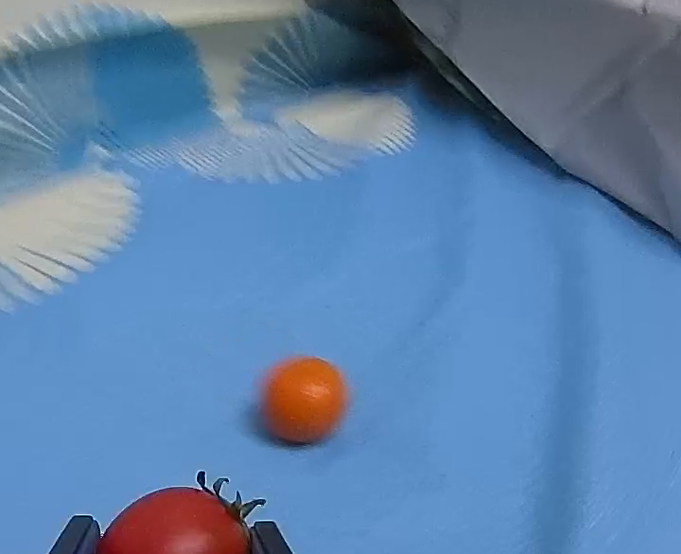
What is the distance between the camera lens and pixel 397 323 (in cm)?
38.3

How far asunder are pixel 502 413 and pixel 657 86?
0.32 meters

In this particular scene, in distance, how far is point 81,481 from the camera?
0.27 metres

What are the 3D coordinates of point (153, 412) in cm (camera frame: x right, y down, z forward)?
(-8.4, 6.1, 31.1)

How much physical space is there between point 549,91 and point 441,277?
26.4cm

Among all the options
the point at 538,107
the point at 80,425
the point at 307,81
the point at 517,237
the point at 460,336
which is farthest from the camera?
the point at 307,81

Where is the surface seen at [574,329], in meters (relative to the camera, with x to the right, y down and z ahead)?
(0.133, 0.025, 0.383)

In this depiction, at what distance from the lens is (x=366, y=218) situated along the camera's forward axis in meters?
0.49

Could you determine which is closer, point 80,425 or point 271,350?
point 80,425

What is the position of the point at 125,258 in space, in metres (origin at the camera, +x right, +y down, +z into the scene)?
(-0.133, -0.013, 0.428)

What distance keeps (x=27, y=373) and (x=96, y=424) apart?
5.6 centimetres

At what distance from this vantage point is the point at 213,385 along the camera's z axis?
32.9 centimetres

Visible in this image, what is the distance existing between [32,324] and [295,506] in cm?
19.1

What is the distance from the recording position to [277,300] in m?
0.40

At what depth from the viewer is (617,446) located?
0.30 m

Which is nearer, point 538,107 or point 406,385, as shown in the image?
point 406,385

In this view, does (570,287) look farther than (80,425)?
Yes

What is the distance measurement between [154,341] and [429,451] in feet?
0.50

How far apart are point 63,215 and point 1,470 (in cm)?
24.7

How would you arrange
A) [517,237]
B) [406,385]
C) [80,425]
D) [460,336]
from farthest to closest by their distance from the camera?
[517,237] > [460,336] > [406,385] > [80,425]

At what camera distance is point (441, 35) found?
26.65 inches

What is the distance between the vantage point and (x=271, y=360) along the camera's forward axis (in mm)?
349

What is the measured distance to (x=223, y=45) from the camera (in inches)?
25.23
